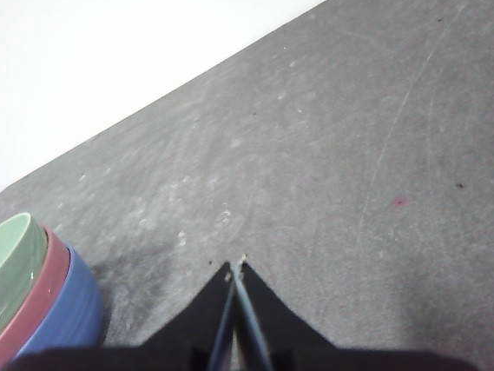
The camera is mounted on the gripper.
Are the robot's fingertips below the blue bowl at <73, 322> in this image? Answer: no
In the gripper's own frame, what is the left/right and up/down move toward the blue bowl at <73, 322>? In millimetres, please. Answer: 121 millimetres left; 122 millimetres down
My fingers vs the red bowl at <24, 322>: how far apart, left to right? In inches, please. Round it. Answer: 6 inches left
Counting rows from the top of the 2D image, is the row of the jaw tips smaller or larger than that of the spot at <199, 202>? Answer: larger
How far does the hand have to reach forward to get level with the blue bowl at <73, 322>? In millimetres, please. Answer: about 125 millimetres
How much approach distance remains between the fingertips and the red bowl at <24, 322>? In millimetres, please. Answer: about 99 millimetres
